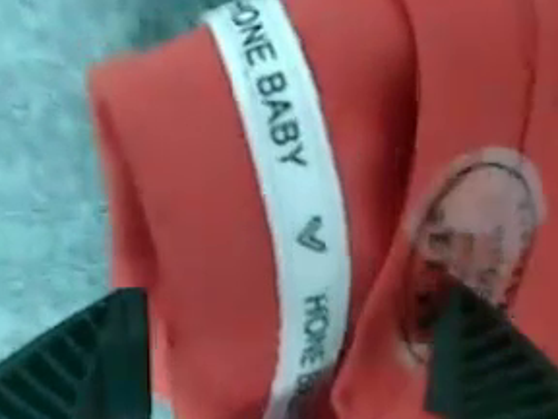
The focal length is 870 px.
Guess how far the white label @ (283, 224) is from the lens. I need it in m. approximately 0.125 meters
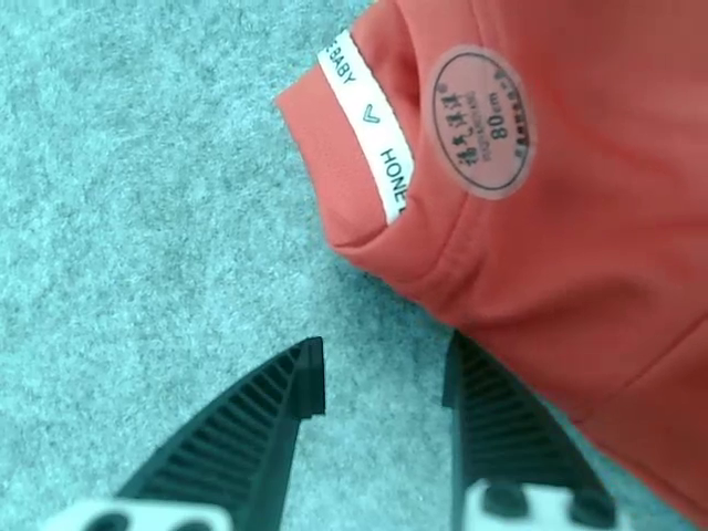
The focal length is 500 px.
Guess how far the point at (350, 395) is from the lens. I need it in m. approximately 0.150 meters
